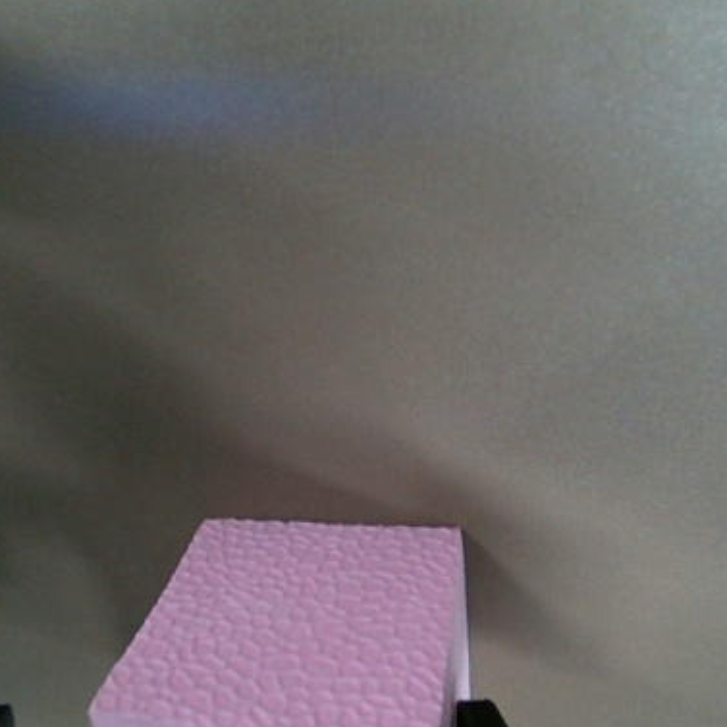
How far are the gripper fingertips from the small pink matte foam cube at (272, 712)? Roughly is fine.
5 cm

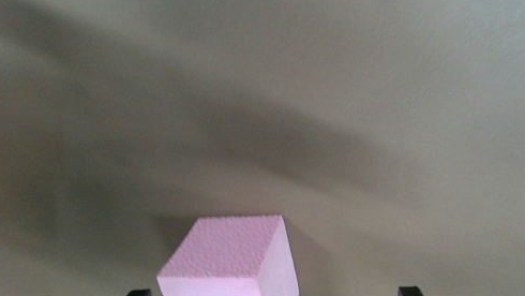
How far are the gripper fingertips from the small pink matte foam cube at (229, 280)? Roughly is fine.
6 cm

